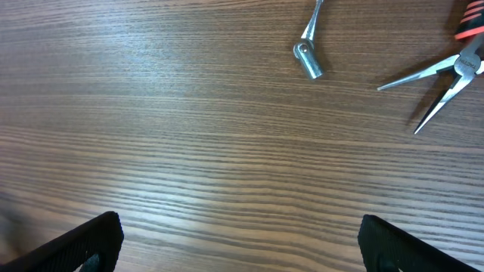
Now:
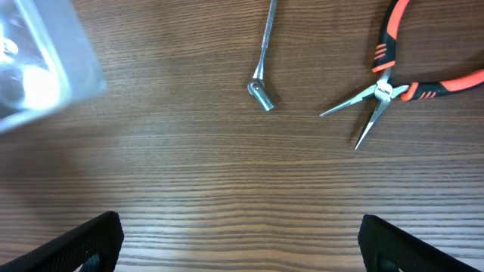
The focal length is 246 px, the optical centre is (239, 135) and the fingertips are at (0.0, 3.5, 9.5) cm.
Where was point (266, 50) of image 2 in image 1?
[322, 5]
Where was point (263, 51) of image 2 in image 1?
[317, 5]
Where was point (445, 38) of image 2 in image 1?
out of view
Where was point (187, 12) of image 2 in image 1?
out of view
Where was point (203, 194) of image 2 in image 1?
[230, 167]
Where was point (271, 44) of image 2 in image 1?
out of view
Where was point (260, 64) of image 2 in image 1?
[312, 22]
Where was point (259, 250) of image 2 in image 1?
[284, 232]
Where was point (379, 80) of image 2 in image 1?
[463, 49]
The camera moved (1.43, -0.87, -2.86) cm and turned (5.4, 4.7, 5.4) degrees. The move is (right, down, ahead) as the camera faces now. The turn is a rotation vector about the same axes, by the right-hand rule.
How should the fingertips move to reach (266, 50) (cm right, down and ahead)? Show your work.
Match in image 1: (322, 5)
Lens distortion: small
With the camera's turn undone = (322, 5) rotated by (-5.4, -4.7, -5.4) degrees = (286, 30)
Shift in x = 286 - 266 = 20 px
Pixels from centre = 286 - 239 = 47 px
Depth = (focal length * move right - pixels from centre * move ahead) / shift = (246 * 1.43 - 47 * (-2.86)) / 20 = (351.78 - (-134.42)) / 20 = 486.2 / 20 = 24.3 cm
Right of the camera = (x - centre x) * depth / focal length = (266 - 239) * 24.3 / 246 = 2.7 cm
Down from the camera = (y - centre y) * depth / focal length = (50 - 135) * 24.3 / 246 = -8.4 cm
Offset = (right, down, depth) - fingertips = (2.7, -8.4, 24.3) - (0.0, 3.5, 9.5) = (2.7, -11.9, 14.8) cm
Is that point where the fingertips would close? no
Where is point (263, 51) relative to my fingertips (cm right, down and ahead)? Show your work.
Match in image 1: (317, 5)
Lens distortion: small
With the camera's turn undone = (317, 5) rotated by (-5.4, -4.7, -5.4) degrees = (282, 30)
Shift in y = 30 - 51 = -21 px
Pixels from centre = 30 - 135 = -105 px
Depth = (focal length * move down - pixels from centre * move ahead) / shift = (246 * (-0.87) - (-105) * (-2.86)) / (-21) = (-214.02 - 300.3) / (-21) = -514.32 / (-21) = 24.5 cm
Right of the camera = (x - centre x) * depth / focal length = (263 - 239) * 24.5 / 246 = 2.4 cm
Down from the camera = (y - centre y) * depth / focal length = (51 - 135) * 24.5 / 246 = -8.4 cm
Offset = (right, down, depth) - fingertips = (2.4, -8.4, 24.5) - (0.0, 3.5, 9.5) = (2.4, -11.9, 15.0) cm
Is that point where the fingertips would close? no
